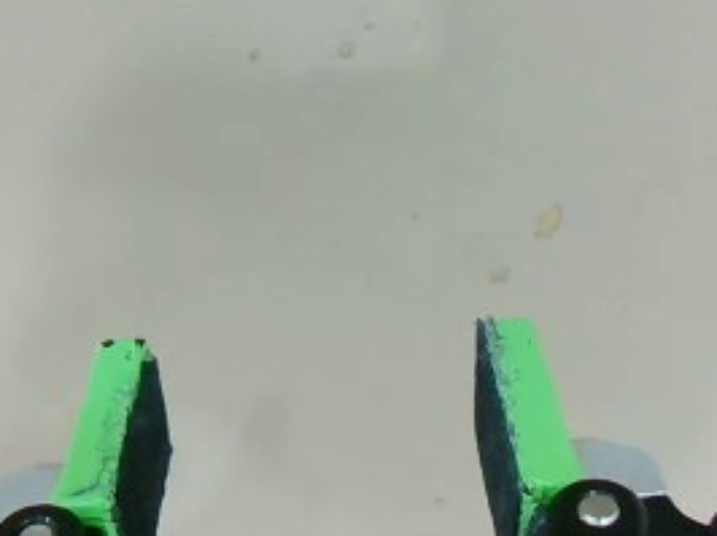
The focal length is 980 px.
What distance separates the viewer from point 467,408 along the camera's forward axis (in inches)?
12.79

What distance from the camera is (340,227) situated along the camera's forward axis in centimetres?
29.9

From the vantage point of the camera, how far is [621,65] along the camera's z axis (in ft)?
0.882

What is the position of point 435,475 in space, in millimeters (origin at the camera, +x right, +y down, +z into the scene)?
(27, 73, 338)

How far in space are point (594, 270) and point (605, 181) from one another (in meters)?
0.030

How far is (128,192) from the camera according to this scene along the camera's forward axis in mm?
299

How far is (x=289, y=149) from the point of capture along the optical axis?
28.9cm

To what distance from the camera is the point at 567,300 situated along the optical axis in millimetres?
303

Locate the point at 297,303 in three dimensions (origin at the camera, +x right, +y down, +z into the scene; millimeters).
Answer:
(-19, 11, 312)

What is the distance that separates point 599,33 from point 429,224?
7.7 cm

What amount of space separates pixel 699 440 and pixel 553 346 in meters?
0.067

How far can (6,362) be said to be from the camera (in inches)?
13.11

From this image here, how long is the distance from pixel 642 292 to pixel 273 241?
11.7 cm

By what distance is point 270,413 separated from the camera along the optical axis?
33.3 centimetres

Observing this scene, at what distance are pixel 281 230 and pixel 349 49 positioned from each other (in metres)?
0.061

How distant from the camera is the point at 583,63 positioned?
0.883ft

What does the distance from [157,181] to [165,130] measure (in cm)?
1.7

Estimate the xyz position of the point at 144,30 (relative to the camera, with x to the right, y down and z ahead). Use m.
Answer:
(-0.063, -0.069, 0.276)
